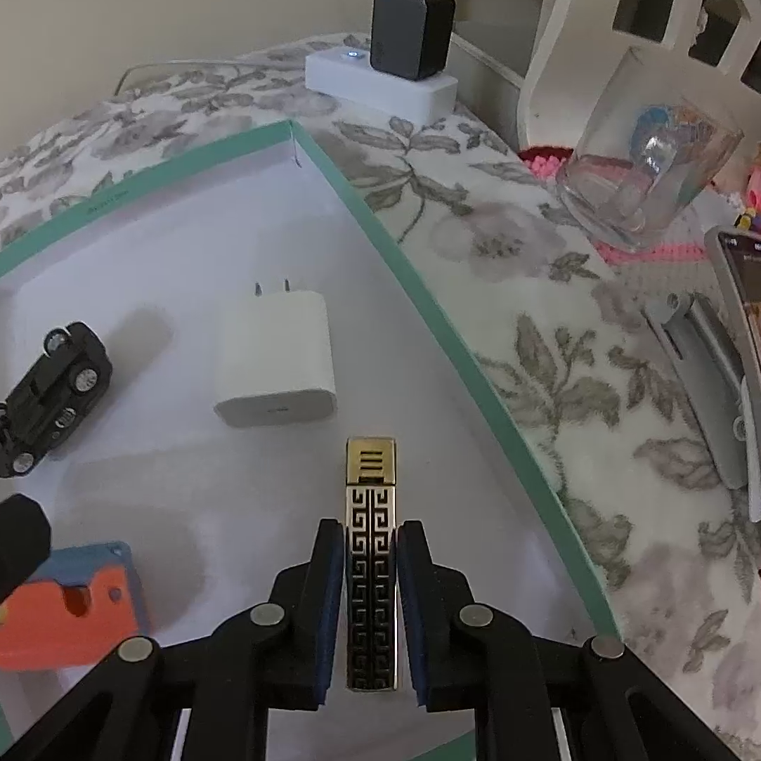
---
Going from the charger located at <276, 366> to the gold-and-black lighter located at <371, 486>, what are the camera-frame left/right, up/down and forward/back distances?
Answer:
31 mm to the right; 38 mm down; 10 mm back
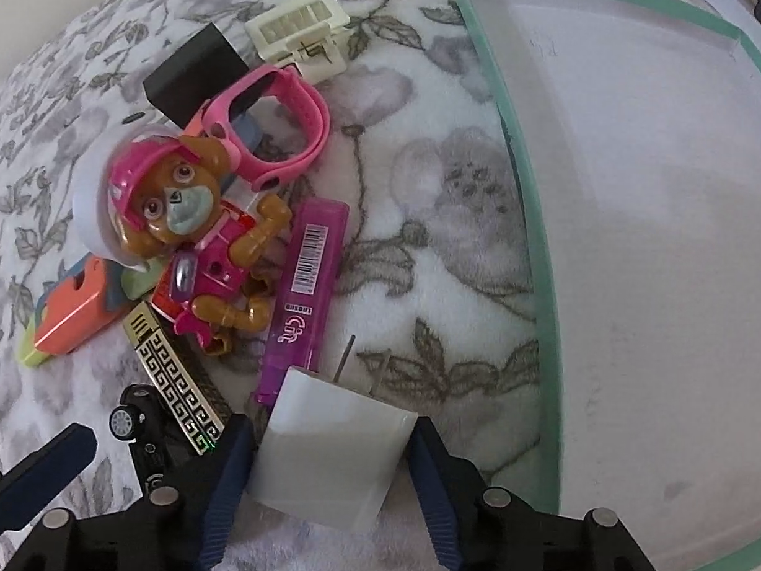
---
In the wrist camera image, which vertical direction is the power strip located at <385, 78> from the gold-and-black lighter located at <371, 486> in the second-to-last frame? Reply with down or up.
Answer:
up
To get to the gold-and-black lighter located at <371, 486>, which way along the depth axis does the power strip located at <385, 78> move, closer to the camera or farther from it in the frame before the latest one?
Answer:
closer
